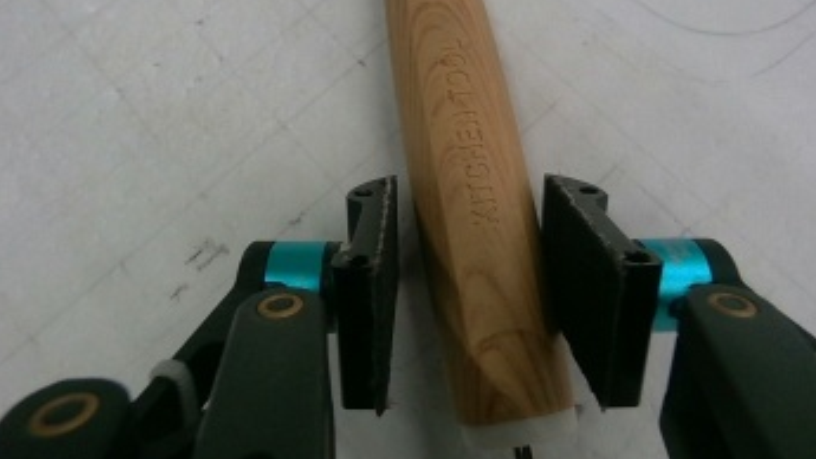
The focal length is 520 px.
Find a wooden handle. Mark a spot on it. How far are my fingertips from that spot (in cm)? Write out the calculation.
Where the fingertips would meet: pixel (459, 230), depth ≈ 11.2 cm
Wooden handle: pixel (507, 365), depth ≈ 7.8 cm
Forward = object depth - fingertip depth = 7.8 - 11.2 = -3.4 cm
Right of the fingertips ≈ 0.5 cm
Down from the fingertips ≈ 1.8 cm
Straight-line distance = √(forward² + right² + down²) = √((-3.4)² + 0.5² + 1.8²) = 3.9 cm
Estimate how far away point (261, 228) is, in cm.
11.3
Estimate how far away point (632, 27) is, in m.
0.119
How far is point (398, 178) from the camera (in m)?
0.113
